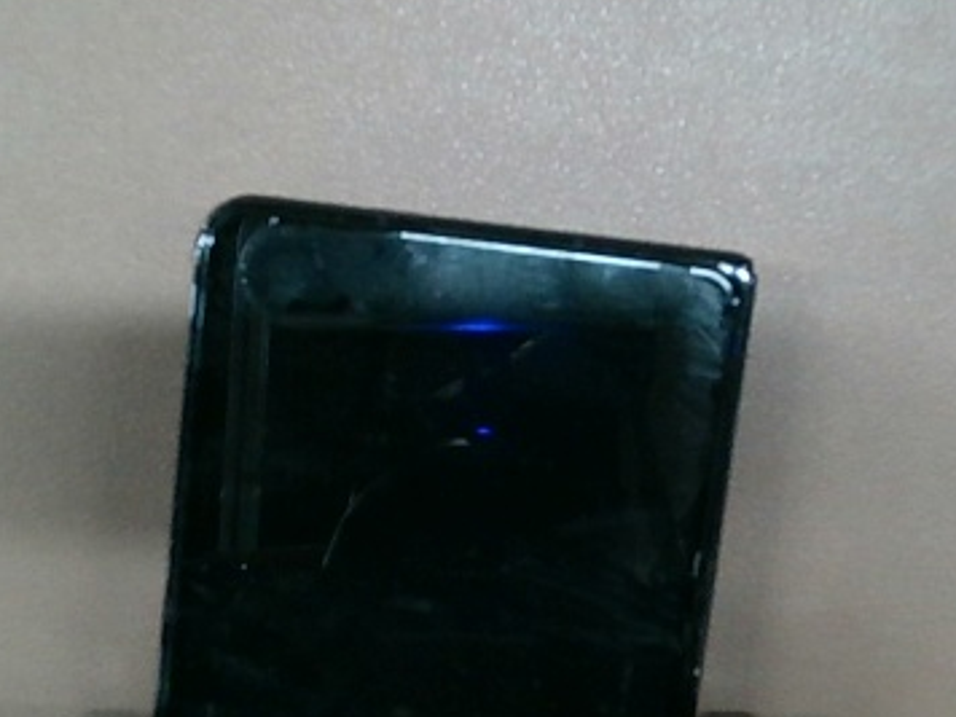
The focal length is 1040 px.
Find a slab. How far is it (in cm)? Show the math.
Location: (460, 538)
Endpoints: (167, 591), (704, 641)
Size in pixels = √((704 − 167)² + (641 − 591)²) = 539 px
Physical size ≈ 7.0 cm
Depth = focal length × physical size ÷ size in pixels = 1040 × 7.0 ÷ 539 = 13.5 cm
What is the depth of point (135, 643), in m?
0.147
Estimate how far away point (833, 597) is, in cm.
14.6
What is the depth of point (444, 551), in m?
0.132
